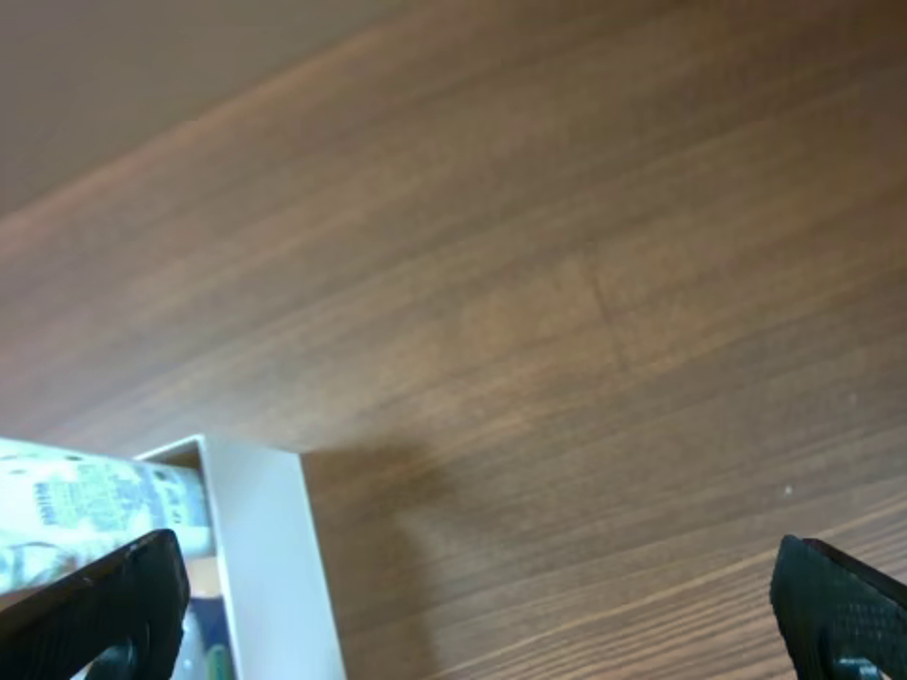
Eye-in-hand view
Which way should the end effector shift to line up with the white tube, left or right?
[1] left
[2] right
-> [1] left
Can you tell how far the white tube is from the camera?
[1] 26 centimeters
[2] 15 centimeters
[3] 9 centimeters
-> [1] 26 centimeters
